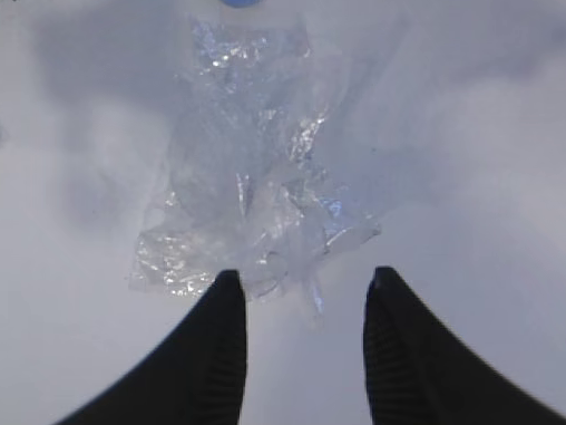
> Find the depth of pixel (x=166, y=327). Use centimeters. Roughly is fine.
21
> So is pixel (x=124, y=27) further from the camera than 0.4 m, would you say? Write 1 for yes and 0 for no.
0
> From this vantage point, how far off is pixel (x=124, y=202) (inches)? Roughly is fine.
7
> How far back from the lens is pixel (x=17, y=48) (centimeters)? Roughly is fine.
17
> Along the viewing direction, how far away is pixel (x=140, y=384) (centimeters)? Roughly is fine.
8
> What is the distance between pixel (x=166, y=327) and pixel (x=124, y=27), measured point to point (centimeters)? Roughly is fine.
11
